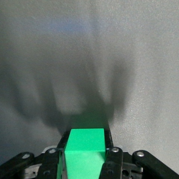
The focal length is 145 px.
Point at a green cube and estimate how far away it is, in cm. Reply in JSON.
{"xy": [85, 153], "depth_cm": 12.0}
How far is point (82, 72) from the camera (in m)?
0.131
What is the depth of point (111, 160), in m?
0.098
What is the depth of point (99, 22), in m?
0.116
